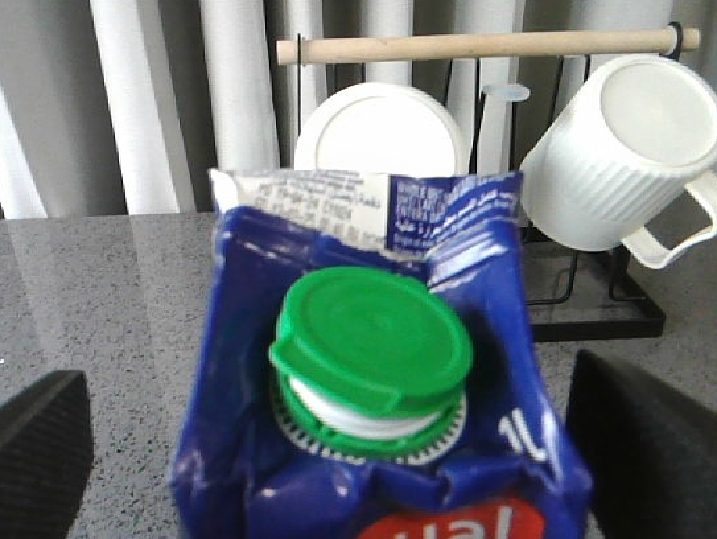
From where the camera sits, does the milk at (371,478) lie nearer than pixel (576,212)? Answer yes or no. yes
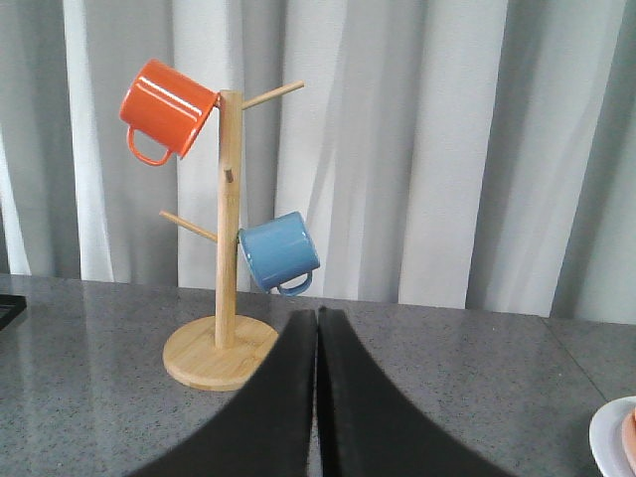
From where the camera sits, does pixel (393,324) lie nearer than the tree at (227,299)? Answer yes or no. no
